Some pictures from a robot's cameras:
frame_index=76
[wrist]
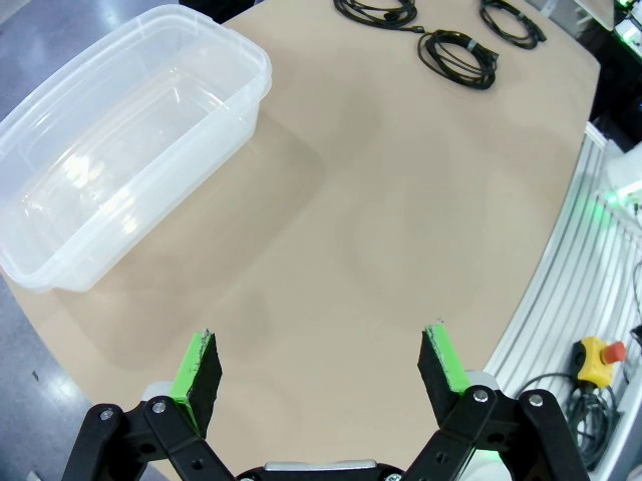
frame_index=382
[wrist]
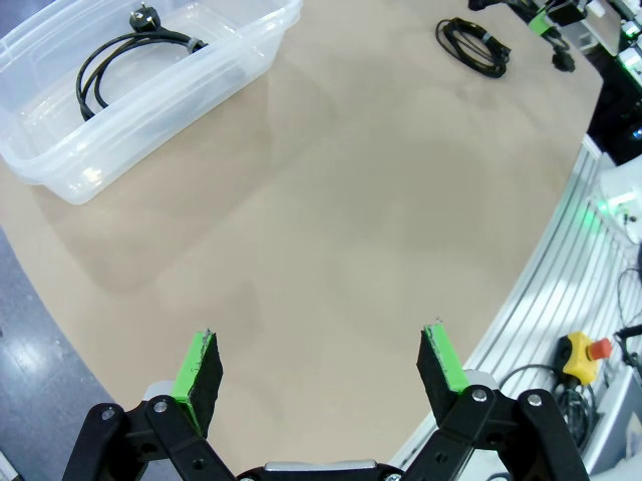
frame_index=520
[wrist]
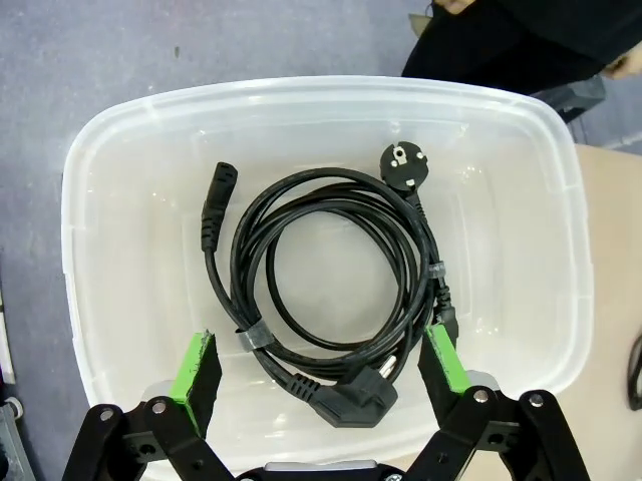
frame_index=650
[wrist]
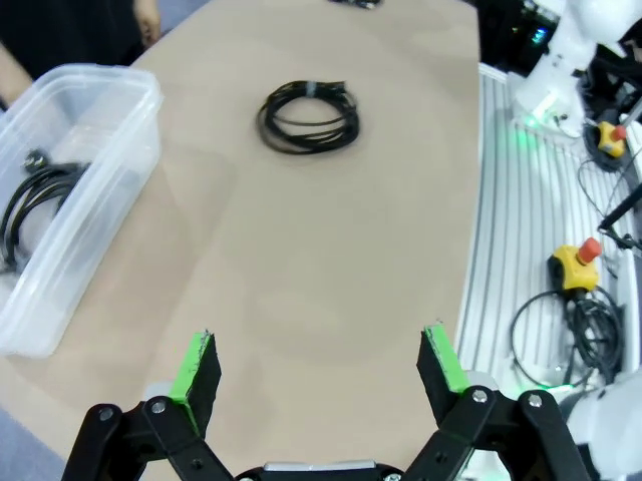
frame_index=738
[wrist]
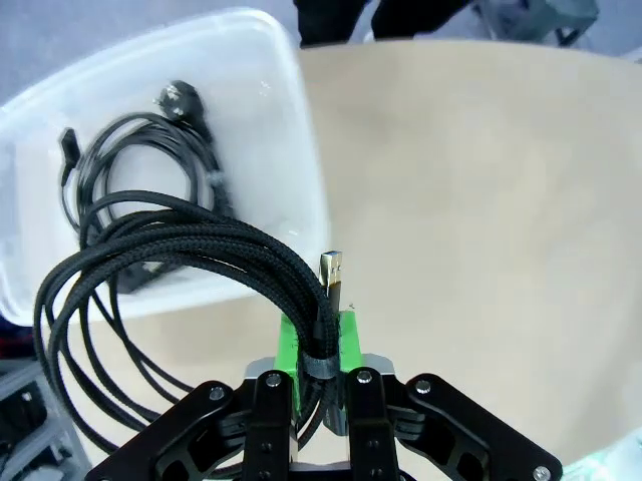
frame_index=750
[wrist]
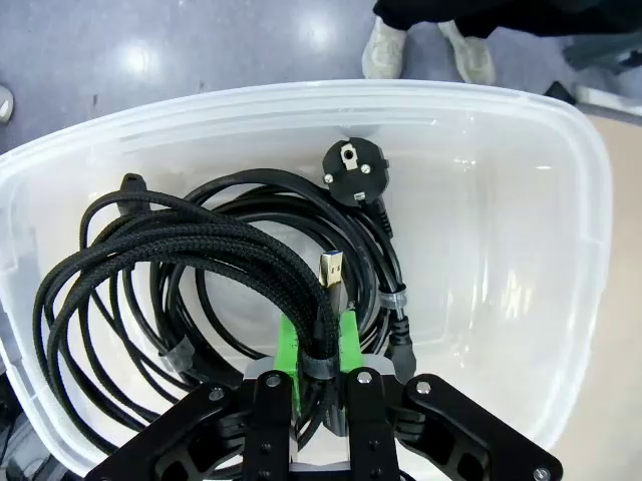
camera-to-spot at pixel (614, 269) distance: 25.6 cm.
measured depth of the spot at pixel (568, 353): 15.4 cm.
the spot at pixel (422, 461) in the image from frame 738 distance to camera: 38.5 cm.
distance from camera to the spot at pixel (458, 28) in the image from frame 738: 114.1 cm.
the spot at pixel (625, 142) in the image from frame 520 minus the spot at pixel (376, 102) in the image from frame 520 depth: 120.6 cm.
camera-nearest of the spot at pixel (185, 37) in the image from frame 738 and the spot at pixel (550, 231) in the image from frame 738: The spot at pixel (185, 37) in the image from frame 738.
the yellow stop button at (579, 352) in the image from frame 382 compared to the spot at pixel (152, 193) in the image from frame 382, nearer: The spot at pixel (152, 193) in the image from frame 382.
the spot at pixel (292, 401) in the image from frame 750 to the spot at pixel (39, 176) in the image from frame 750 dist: 18.4 cm.
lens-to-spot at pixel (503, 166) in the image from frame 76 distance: 47.5 cm.
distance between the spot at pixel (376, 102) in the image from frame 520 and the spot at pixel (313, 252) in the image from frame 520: 13.0 cm.
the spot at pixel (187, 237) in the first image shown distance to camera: 38.2 cm.
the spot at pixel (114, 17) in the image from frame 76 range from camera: 162.7 cm.
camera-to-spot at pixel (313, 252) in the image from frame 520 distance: 28.7 cm.
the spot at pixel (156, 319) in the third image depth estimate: 25.7 cm.
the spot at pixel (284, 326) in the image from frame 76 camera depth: 36.5 cm.
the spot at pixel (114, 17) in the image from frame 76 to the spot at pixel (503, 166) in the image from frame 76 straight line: 227.4 cm.
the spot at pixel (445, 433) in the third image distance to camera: 8.0 cm.
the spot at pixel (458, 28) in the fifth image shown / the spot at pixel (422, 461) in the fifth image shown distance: 139.1 cm.
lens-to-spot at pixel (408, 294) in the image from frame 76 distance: 39.4 cm.
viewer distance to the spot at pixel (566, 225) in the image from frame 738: 36.0 cm.
